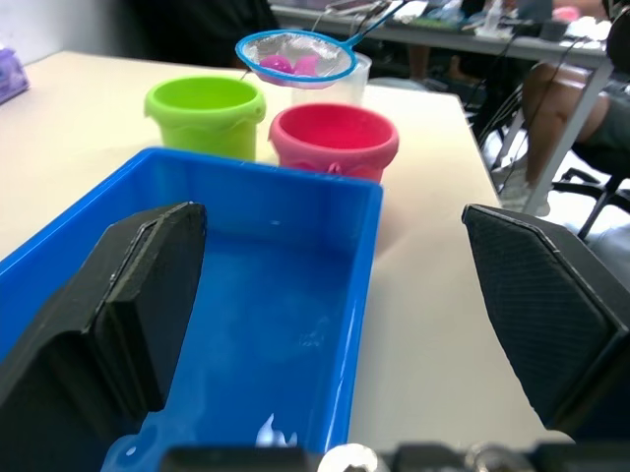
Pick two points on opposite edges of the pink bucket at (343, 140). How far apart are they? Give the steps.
Real span ≈ 10.6 cm
Edges: (271, 128), (397, 149)
Apparent span = √((397 - 271)² + (149 - 128)²) = 128 px
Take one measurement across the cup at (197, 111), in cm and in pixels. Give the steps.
Real span ≈ 10.2 cm
Edges: (145, 102), (259, 122)
Apparent span = √((259 - 145)² + (122 - 102)²) = 116 px
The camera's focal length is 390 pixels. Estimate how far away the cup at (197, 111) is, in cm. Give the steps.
Distance = focal length · real span / apparent span = 390 · 10.2 / 116 = 34.3 cm
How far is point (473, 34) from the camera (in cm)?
102.6
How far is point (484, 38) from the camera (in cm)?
101.9
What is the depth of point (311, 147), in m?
0.30
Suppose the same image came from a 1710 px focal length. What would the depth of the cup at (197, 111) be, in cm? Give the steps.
Distance = focal length · real span / apparent span = 1710 · 10.2 / 116 = 150.4 cm
